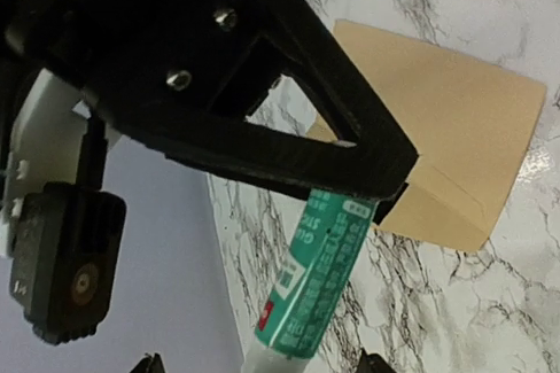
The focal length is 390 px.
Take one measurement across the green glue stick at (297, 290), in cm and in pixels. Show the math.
True span ≈ 1.8 cm
Endpoints: (276, 282), (335, 307)
Span in pixels = √((335 − 276)² + (307 − 282)²) = 64 px
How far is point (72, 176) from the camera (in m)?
0.123
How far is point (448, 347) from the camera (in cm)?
27.3
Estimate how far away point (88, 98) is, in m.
0.096
